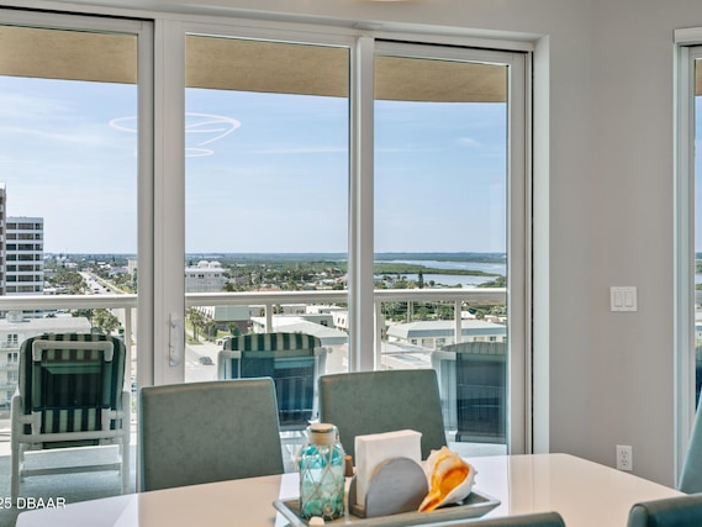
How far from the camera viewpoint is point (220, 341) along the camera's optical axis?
10.6 ft

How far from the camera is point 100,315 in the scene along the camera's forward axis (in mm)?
3088

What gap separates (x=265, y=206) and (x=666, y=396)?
77.5 inches

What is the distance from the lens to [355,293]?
11.2 feet

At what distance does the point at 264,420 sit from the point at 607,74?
2329 mm

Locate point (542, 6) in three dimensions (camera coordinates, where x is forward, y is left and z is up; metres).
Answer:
(3.50, -0.87, 1.17)

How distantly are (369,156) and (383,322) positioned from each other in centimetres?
74

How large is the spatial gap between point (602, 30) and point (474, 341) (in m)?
1.56

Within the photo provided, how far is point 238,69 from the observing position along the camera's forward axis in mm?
3253

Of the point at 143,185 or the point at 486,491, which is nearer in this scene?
the point at 486,491

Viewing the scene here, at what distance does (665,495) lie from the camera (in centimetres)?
193

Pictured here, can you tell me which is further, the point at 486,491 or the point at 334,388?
the point at 334,388

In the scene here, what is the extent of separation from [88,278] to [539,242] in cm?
199

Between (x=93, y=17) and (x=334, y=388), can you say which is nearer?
(x=334, y=388)

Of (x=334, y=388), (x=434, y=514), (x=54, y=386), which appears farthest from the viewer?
(x=54, y=386)

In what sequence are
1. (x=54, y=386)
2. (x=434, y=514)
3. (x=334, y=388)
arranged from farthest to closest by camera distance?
1. (x=54, y=386)
2. (x=334, y=388)
3. (x=434, y=514)

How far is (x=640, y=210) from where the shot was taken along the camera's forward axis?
3.49 metres

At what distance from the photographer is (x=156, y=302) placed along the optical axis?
10.3 feet

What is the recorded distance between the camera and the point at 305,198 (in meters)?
3.34

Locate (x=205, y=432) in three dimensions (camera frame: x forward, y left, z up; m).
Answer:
(2.25, 0.42, -0.49)

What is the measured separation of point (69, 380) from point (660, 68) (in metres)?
2.86

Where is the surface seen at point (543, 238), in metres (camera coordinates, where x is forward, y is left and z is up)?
(3.55, -0.89, 0.11)

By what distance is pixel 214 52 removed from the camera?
127 inches
